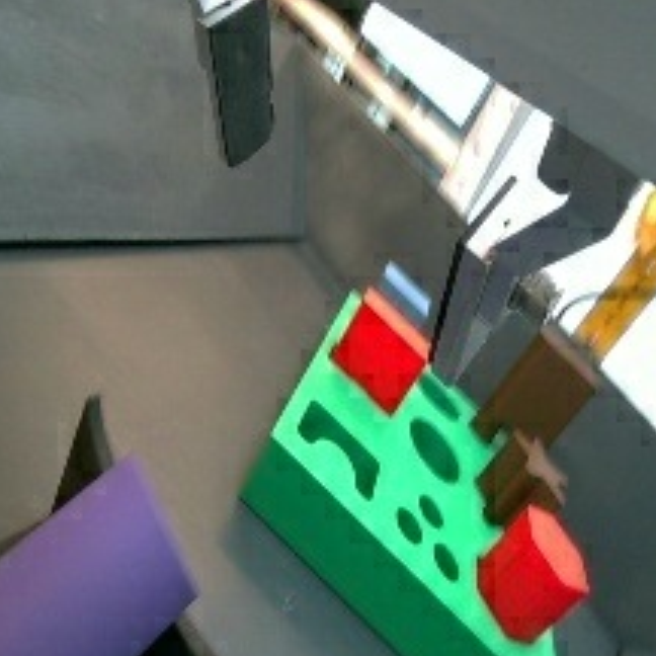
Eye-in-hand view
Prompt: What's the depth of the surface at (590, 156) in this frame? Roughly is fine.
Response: Roughly 95 mm

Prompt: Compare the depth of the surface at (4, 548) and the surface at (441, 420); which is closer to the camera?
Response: The surface at (4, 548)

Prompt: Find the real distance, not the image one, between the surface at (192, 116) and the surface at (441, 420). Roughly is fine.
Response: Roughly 337 mm

